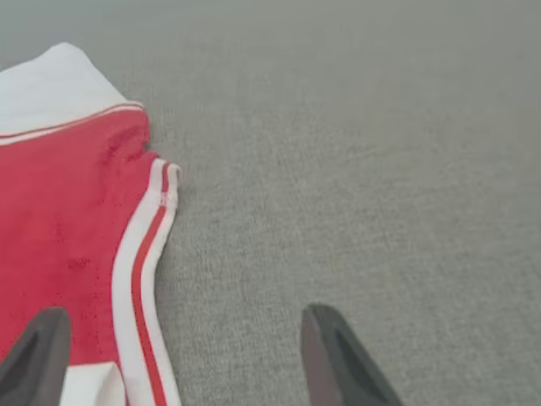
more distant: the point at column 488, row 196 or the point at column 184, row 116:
the point at column 184, row 116
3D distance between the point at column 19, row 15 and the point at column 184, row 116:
48.8 centimetres
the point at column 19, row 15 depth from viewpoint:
66.0 centimetres
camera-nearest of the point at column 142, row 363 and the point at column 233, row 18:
the point at column 142, row 363
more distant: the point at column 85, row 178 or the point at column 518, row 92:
the point at column 518, row 92
